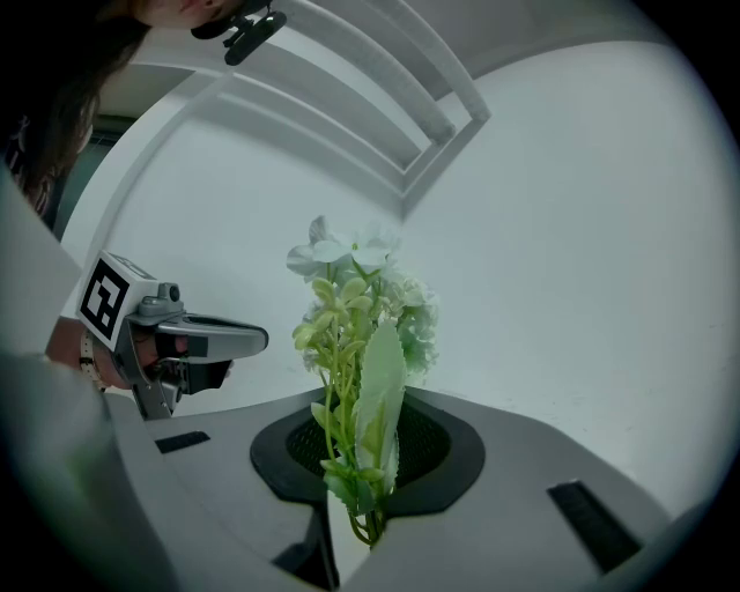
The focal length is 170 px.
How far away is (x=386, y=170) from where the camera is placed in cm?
77.7

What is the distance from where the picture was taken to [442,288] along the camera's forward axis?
22.65 inches

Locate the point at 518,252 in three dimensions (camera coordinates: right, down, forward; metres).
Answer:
(0.416, -0.115, 0.402)

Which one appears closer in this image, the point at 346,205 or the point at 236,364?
the point at 236,364

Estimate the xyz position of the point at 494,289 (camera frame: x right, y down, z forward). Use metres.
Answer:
(0.352, -0.011, 0.441)

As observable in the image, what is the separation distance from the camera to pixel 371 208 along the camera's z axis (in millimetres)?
673

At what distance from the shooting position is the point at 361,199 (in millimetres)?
641

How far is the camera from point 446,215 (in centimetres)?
61.7

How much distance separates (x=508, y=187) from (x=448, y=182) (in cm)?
26.5

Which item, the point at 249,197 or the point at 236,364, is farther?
the point at 249,197

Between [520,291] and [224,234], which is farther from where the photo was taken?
[520,291]

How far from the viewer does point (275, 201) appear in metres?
0.424

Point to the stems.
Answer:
[361,509]

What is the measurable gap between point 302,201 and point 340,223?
0.471 feet

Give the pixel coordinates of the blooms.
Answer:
[359,278]

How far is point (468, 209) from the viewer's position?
54.8 cm

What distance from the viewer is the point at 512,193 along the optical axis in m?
0.427

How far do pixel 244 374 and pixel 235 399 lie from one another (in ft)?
0.212

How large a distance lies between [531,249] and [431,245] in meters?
0.346
